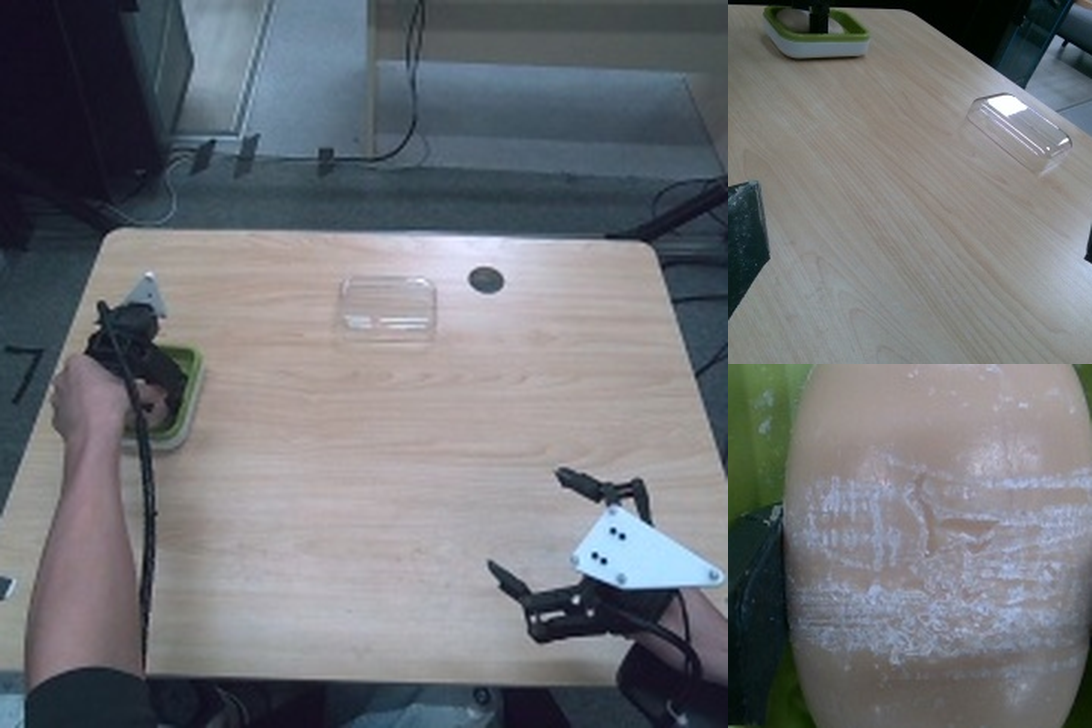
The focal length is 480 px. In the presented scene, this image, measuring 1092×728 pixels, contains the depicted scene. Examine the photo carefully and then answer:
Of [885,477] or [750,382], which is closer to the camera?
[885,477]

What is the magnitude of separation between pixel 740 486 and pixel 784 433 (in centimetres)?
1.6

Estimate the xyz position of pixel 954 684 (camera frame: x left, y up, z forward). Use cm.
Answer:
(-0.7, -2.2, 7.6)

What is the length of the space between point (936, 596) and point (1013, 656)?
0.050ft

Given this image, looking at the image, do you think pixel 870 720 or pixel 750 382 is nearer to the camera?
pixel 870 720

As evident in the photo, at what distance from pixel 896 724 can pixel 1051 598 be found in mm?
31

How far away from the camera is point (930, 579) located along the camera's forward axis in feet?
0.237

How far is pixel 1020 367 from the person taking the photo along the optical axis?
0.236 ft

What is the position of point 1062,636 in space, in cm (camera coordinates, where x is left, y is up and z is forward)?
(-2.3, -1.4, 7.6)

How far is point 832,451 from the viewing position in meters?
0.071

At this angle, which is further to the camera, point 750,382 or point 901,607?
point 750,382

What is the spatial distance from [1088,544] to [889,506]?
0.032 meters

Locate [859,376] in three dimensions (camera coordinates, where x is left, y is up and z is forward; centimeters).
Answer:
(0.8, 2.6, 7.2)

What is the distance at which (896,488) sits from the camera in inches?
2.77

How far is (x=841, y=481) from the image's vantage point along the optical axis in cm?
7.1

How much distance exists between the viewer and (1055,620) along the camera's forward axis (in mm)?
75

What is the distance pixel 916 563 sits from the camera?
72 mm

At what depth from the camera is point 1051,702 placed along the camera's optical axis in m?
0.079

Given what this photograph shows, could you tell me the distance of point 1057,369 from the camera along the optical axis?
0.244ft
